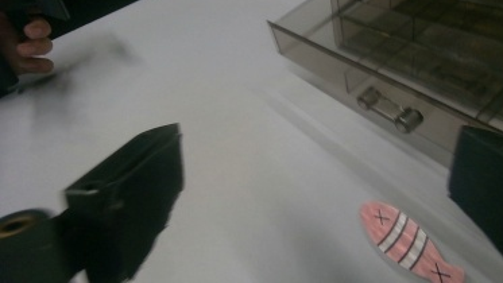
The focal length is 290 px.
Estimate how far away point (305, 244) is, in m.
0.164
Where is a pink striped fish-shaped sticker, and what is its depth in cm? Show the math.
Pixel: (398, 236)
Edges: (395, 260), (424, 232)
Apparent size = √((424 − 395)² + (260 − 232)²) = 40 px
Physical size ≈ 2.1 cm
Distance from the camera = focal length × physical size ÷ apparent size = 290 × 2.1 ÷ 40 = 15.2 cm
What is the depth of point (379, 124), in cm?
21.0
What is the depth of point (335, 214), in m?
0.172
